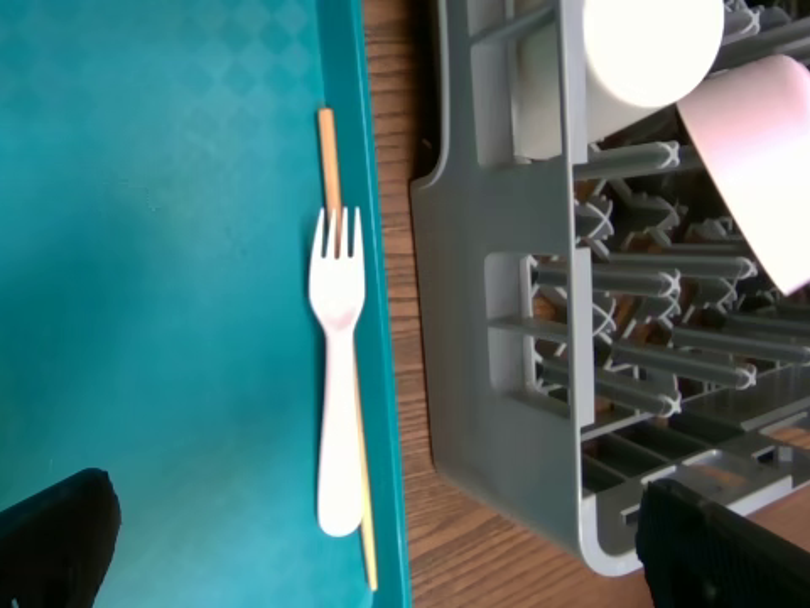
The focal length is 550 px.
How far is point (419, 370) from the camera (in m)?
0.289
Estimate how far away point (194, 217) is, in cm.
23.1
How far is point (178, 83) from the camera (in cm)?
22.3
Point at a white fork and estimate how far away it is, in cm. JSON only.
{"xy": [338, 279], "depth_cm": 24.8}
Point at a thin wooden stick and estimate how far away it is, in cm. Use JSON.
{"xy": [328, 129], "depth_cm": 24.6}
